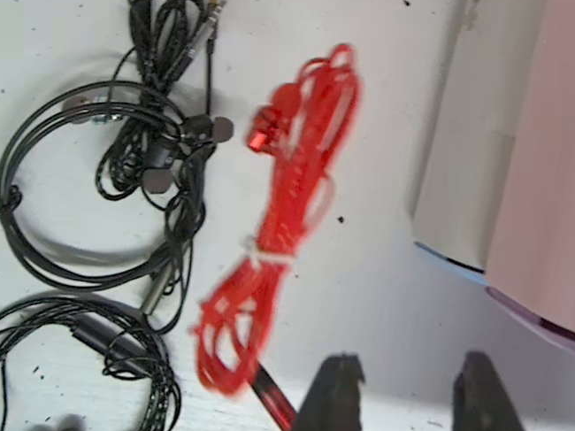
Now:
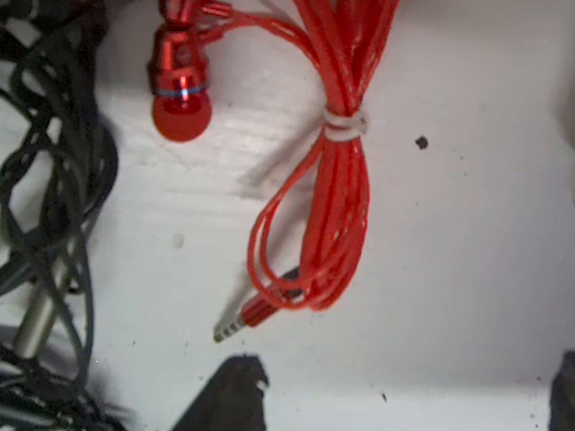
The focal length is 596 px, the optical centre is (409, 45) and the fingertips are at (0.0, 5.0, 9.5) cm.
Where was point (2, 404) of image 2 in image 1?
[126, 356]
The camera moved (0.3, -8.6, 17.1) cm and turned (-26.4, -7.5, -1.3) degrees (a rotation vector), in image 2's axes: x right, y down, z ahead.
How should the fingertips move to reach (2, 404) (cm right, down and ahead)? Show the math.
Match in image 1: (126, 356)
Lens distortion: small
Without the rotation = (126, 356) rotated by (26.4, 7.5, 1.3) degrees = (239, 46)
Parallax in y = 46 − 404 = -358 px
Pixels from centre = 46 − 45 = 1 px
Depth = (focal length × move down − pixels from centre × move ahead) ÷ parallax = (596 × (-8.6) − 1 × 17.1) ÷ (-358) = (-5125.6 − 17.1) ÷ (-358) = -5142.7 ÷ (-358) = 14.4 cm
Right of the camera ≈ -9.9 cm
Down from the camera ≈ 8.2 cm
Offset = (right, down, depth) − fingertips = (-9.9, 8.2, 14.4) − (0.0, 5.0, 9.5) = (-9.9, 3.2, 4.9) cm
Between the fingers? no
